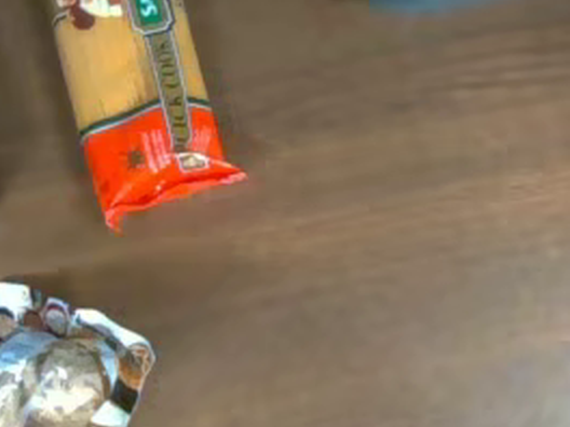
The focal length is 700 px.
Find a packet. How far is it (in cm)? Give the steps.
Pixel: (119, 26)
Endpoints: (56, 46), (181, 6)
Size in the image = sqrt((181 - 56)**2 + (46 - 6)**2) = 131 px
Actual size ~ 8.1 cm
Depth = focal length * actual size / size in the image = 700 * 8.1 / 131 = 43.3 cm
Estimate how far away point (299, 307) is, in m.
0.441
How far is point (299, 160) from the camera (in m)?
0.455
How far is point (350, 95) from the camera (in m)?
0.464
